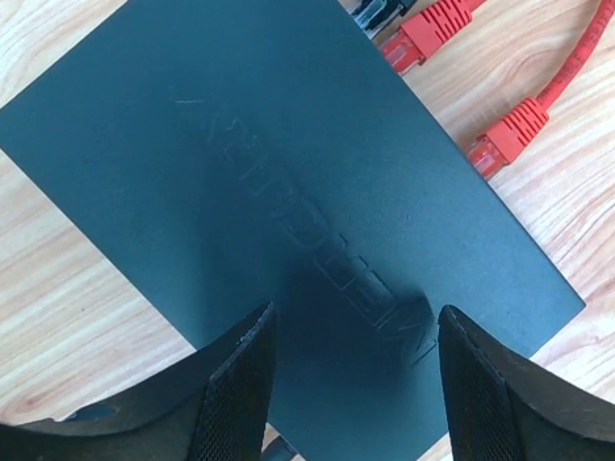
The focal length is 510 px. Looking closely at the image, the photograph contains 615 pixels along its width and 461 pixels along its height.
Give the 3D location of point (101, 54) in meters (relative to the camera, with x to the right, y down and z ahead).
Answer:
(-0.056, -0.048, 0.150)

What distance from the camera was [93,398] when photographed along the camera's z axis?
178 millimetres

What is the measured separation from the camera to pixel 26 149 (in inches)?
5.91

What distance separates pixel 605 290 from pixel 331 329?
0.354 ft

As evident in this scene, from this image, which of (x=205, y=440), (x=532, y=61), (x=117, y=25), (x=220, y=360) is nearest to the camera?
(x=205, y=440)

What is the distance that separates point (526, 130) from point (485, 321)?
0.06 metres

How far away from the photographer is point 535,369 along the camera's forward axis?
3.75 inches

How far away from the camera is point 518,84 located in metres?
0.18

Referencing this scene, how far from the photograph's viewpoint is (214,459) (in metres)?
0.09

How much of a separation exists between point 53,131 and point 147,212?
0.109ft

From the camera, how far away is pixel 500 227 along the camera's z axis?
154 millimetres

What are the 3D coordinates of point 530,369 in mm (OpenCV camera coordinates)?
(43, 27, 95)

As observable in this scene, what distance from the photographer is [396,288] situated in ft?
0.51

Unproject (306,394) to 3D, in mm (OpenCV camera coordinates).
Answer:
(0, 50, 155)

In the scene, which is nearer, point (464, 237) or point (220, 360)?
point (220, 360)

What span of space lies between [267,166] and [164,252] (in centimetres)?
3.9

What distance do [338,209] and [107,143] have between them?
67 mm

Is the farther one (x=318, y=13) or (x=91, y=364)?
(x=91, y=364)

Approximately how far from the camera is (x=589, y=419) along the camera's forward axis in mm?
70

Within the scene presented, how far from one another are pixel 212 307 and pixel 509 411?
0.10 m

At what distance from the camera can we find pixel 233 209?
0.499ft

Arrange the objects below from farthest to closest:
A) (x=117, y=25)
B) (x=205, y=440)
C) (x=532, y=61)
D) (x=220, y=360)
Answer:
(x=532, y=61) → (x=117, y=25) → (x=220, y=360) → (x=205, y=440)
